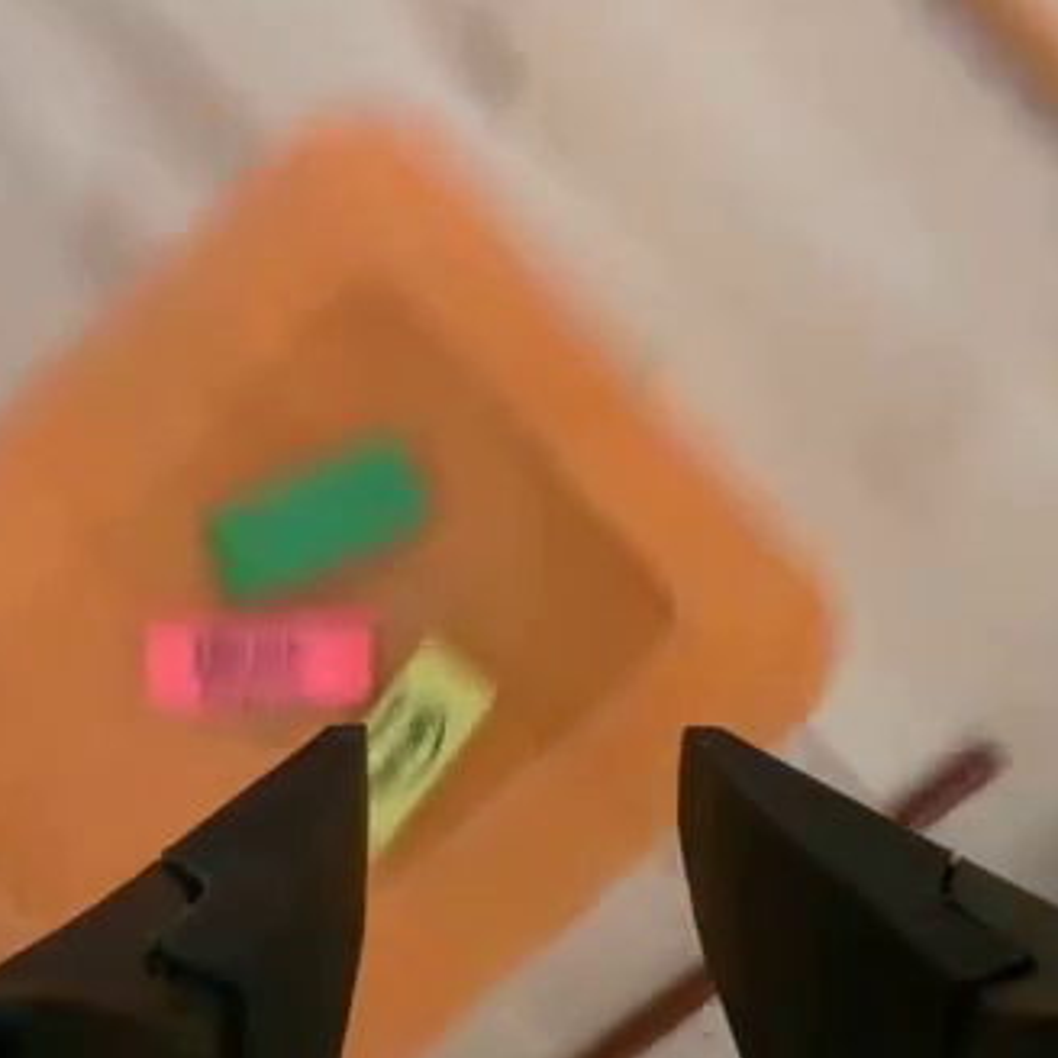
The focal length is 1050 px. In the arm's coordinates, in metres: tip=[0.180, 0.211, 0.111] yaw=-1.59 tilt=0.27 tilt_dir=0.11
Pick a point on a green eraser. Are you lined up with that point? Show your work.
Green eraser: at (333, 514)
Going straight down, the gripper lands at: (506, 621)
Offset right in the image ≈ -0.037 m
Offset up in the image ≈ 0.023 m
Image right, in the arm's axes = (cos(yaw), sin(yaw)) = (cos(-1.59), sin(-1.59)) = (-0.019, -1.000)
Image up, in the arm's axes = (-sin(yaw), cos(yaw)) = (1.000, -0.019)
Move = offset right × image right + offset up × image up = -0.037 × (-0.019, -1.000) + 0.023 × (1.000, -0.019) = (0.024, 0.037) m
New position = tip + move = (0.180, 0.211) + (0.024, 0.037) = (0.204, 0.248) m
Distance to move = √(0.024² + 0.037²) = 0.044 m
Lined up (within 0.02 m)? 0.044 ≥ 0.02, so no
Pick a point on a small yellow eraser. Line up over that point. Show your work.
Small yellow eraser: at (433, 704)
Going straight down, the gripper lands at: (506, 621)
Offset right in the image ≈ -0.016 m
Offset up in the image ≈ -0.017 m
Image right, in the arm's axes = (cos(yaw), sin(yaw)) = (cos(-1.59), sin(-1.59)) = (-0.019, -1.000)
Image up, in the arm's axes = (-sin(yaw), cos(yaw)) = (1.000, -0.019)
Move = offset right × image right + offset up × image up = -0.016 × (-0.019, -1.000) + (-0.017) × (1.000, -0.019) = (-0.017, 0.016) m
New position = tip + move = (0.180, 0.211) + (-0.017, 0.016) = (0.163, 0.227) m
Distance to move = √((-0.017)² + 0.016²) = 0.023 m
Lined up already (within 0.02 m)? 0.023 ≥ 0.02, so no
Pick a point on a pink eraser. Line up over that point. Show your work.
Pink eraser: at (227, 662)
Going straight down, the gripper lands at: (506, 621)
Offset right in the image ≈ -0.061 m
Offset up in the image ≈ -0.009 m
Image right, in the arm's axes = (cos(yaw), sin(yaw)) = (cos(-1.59), sin(-1.59)) = (-0.019, -1.000)
Image up, in the arm's axes = (-sin(yaw), cos(yaw)) = (1.000, -0.019)
Move = offset right × image right + offset up × image up = -0.061 × (-0.019, -1.000) + (-0.009) × (1.000, -0.019) = (-0.008, 0.061) m
New position = tip + move = (0.180, 0.211) + (-0.008, 0.061) = (0.172, 0.272) m
Distance to move = √((-0.008)² + 0.061²) = 0.062 m
Lined up already (within 0.02 m)? 0.062 ≥ 0.02, so no
